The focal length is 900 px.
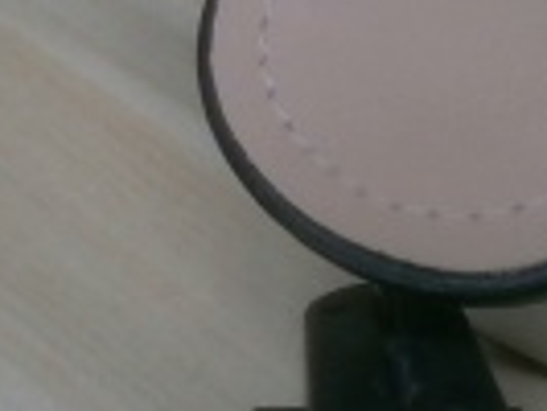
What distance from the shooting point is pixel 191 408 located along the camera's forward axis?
0.134 metres

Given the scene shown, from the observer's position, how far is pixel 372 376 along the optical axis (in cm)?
8.3

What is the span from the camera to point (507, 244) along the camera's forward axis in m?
0.095

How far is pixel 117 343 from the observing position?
14.0 cm

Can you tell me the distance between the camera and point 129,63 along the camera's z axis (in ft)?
0.494

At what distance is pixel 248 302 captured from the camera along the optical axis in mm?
136

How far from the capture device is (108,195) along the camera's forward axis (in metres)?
0.146

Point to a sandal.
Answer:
(544, 30)

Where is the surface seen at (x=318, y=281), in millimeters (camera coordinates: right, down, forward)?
(7, 12, 134)

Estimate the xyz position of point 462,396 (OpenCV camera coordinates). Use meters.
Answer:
(0.017, 0.017, 0.078)

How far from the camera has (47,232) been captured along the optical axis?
148 millimetres
